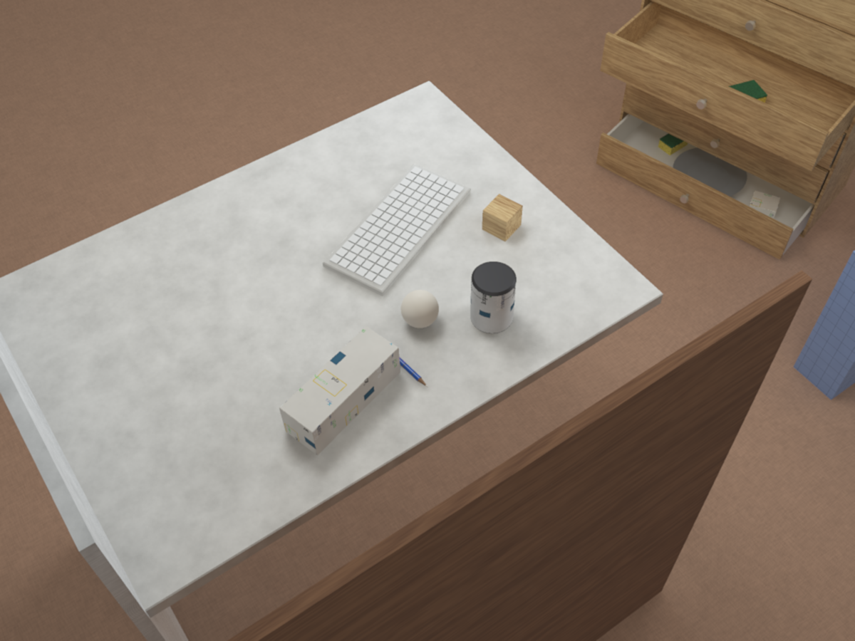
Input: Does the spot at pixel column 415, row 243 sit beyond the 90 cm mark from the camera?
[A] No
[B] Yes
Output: B
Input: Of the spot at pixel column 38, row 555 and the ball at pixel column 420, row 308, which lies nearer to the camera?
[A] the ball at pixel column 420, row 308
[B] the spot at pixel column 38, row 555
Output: A
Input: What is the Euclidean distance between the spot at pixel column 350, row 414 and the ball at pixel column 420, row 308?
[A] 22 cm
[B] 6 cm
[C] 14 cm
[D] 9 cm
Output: A
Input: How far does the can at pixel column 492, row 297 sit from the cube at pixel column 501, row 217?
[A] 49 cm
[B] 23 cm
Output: B
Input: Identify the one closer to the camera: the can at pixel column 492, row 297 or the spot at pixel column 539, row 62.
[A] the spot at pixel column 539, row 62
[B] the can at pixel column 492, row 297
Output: B
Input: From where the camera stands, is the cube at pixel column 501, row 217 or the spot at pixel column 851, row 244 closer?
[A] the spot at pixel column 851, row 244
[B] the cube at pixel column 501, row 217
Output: B
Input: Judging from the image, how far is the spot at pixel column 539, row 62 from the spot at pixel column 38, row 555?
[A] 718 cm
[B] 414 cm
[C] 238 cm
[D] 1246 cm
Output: C
